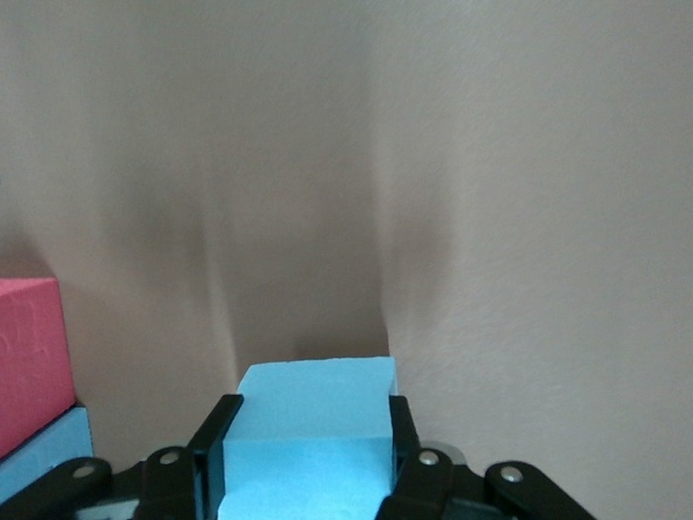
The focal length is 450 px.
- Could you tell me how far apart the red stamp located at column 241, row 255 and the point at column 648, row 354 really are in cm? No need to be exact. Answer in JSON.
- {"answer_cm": null}
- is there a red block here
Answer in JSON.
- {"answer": true}
